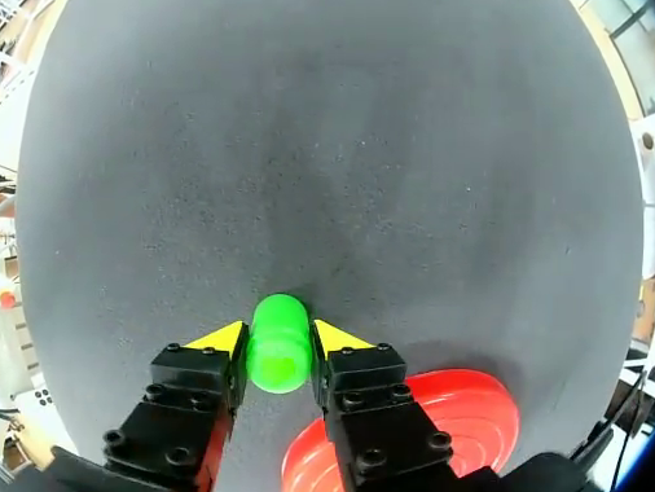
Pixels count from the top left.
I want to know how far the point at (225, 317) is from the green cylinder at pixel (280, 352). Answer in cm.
~5.7 centimeters
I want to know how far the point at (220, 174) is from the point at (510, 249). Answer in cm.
~16.4 centimeters
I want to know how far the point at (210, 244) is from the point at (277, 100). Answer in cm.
~8.3 centimeters
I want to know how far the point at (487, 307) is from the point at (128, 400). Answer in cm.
~24.2 centimeters
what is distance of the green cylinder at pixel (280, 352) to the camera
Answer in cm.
~8.8 centimeters
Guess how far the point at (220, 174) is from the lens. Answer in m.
~0.128 meters
